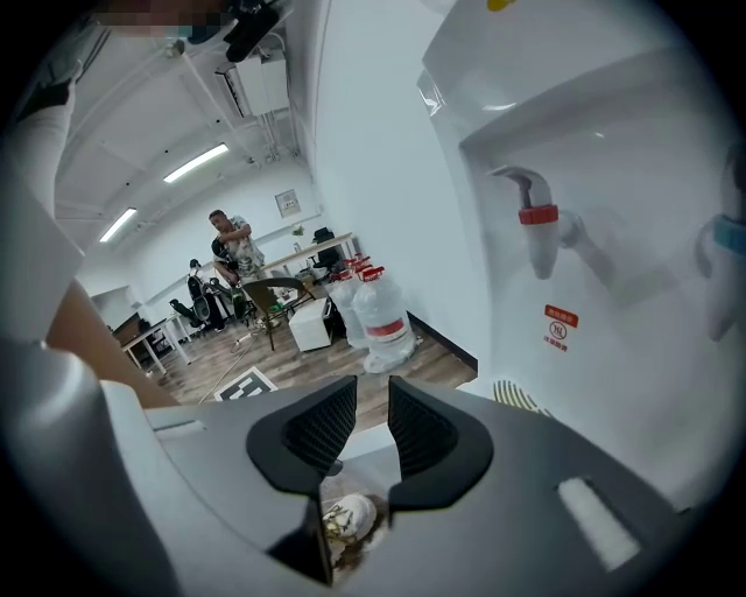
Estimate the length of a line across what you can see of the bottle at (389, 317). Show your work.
Real size: about 23.2 cm
Edges: (360, 323), (406, 314)
Size in pixels = sqrt((406 - 360)^2 + (323 - 314)^2) = 47 px
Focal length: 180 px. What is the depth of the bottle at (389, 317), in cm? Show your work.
Depth = focal length * real size / size in pixels = 180 * 23.2 / 47 = 88.9 cm
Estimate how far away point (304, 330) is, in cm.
117.4
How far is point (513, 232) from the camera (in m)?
0.128
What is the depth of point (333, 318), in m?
1.372
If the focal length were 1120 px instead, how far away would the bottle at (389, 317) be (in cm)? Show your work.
Depth = focal length * real size / size in pixels = 1120 * 23.2 / 47 = 552.9 cm
